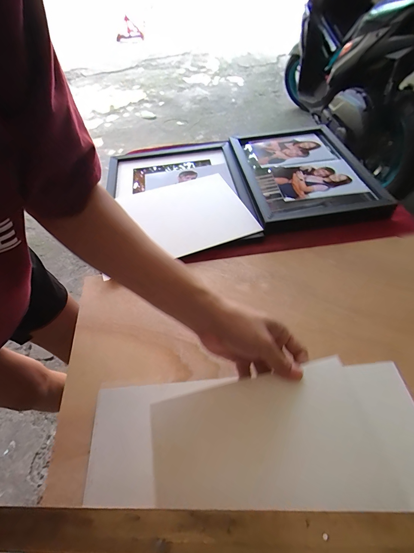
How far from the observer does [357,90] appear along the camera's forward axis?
1.316 meters

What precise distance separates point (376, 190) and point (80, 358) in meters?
0.631

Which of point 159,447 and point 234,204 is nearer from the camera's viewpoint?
point 159,447

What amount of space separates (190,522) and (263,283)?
1.095 feet

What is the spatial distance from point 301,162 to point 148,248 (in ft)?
1.595

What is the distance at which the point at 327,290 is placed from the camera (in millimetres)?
442

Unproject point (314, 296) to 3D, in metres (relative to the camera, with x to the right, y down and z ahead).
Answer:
(0.171, 0.031, 0.437)

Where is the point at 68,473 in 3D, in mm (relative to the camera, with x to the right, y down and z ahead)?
(-160, 227, 316)

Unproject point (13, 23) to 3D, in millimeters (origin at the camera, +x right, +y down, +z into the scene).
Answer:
(-127, -165, 179)

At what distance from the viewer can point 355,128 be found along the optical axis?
4.695 feet

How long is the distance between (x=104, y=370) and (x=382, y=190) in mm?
614

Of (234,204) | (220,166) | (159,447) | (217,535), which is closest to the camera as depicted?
(217,535)

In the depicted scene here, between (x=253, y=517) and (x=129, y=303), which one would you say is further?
(x=129, y=303)

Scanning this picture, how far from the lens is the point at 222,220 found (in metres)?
0.585

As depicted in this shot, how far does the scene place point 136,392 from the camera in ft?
1.179

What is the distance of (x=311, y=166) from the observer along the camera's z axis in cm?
62.9

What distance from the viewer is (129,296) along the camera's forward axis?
45.3 centimetres

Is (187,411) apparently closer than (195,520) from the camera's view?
No

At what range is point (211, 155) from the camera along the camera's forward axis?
2.354 ft

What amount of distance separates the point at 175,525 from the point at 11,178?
320 millimetres

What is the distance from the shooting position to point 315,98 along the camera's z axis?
1.962 meters

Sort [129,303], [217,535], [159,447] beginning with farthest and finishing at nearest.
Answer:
[129,303]
[159,447]
[217,535]

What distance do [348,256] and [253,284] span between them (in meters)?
0.179
